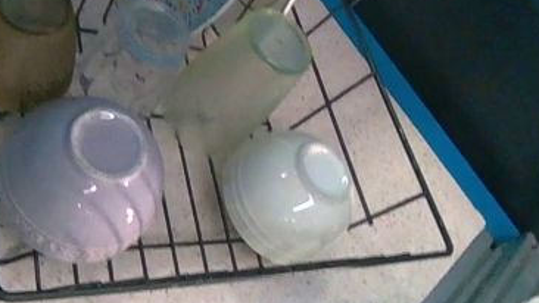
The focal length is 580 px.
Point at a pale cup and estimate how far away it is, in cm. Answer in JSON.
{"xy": [239, 63], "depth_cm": 40.2}
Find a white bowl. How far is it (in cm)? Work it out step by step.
Location: (287, 191)
Opposite edges: (229, 212), (347, 177)
Apparent size = sqrt((347 - 229)^2 + (212 - 177)^2) = 123 px
Actual size: about 9.6 cm
Depth = focal length * actual size / apparent size = 580 * 9.6 / 123 = 45.3 cm
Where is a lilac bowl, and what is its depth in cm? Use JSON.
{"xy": [81, 177], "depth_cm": 33.8}
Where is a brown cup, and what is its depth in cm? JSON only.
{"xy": [31, 38], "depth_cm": 35.5}
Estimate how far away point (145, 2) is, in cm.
41.2
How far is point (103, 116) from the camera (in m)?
0.362
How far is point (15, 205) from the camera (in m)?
0.348
